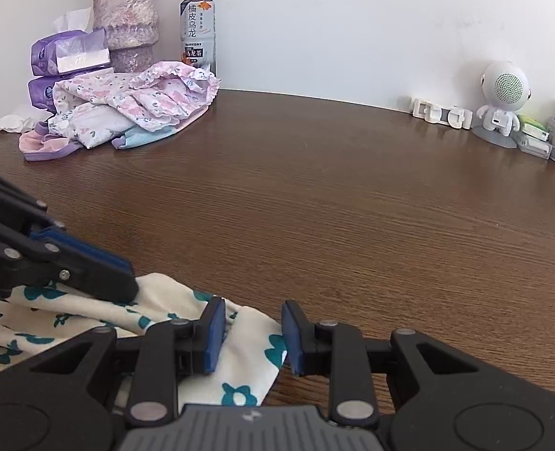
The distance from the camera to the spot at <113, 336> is 8 centimeters.
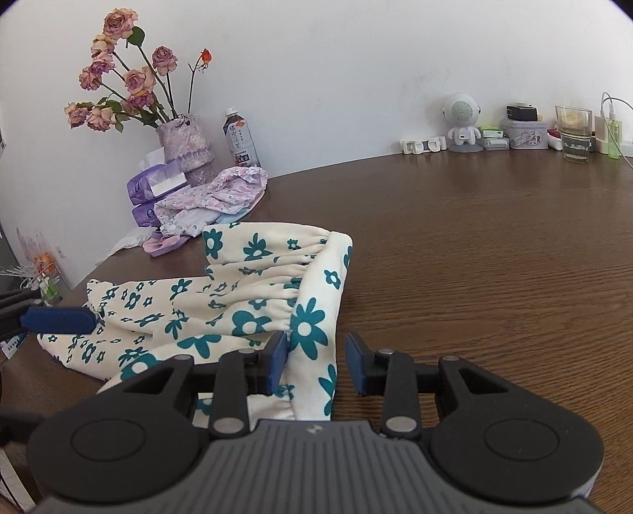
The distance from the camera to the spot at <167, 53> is 47 centimeters.
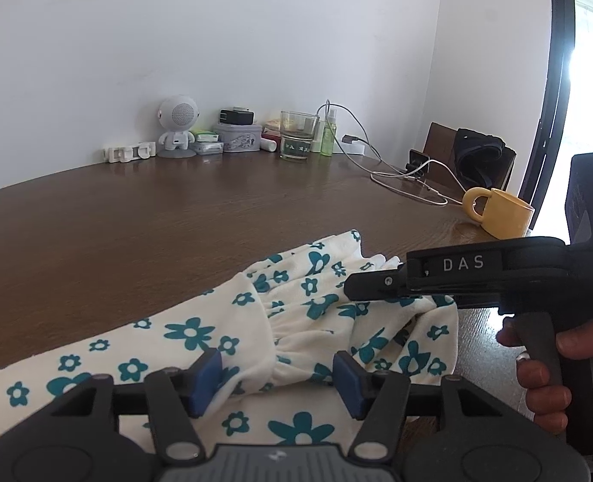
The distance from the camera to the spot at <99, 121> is 51 centimeters.
